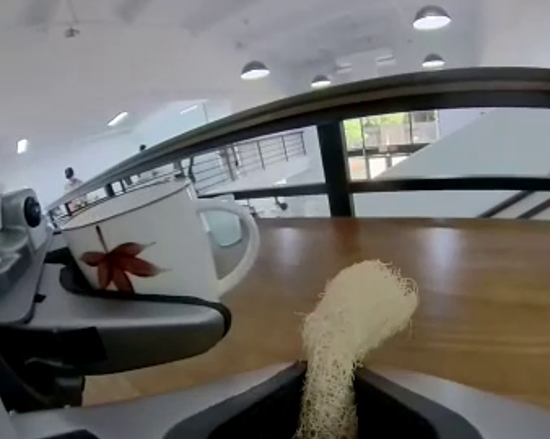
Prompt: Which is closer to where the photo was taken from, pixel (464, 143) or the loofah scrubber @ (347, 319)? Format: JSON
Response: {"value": "loofah scrubber @ (347, 319)"}

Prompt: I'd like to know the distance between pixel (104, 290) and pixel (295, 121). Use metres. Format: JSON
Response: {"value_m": 0.565}

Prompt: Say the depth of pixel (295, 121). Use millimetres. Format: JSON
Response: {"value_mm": 585}

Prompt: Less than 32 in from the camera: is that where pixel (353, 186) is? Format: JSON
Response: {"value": true}

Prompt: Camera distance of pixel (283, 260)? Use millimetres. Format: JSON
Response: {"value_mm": 428}

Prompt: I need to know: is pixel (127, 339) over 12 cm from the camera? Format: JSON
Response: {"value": false}

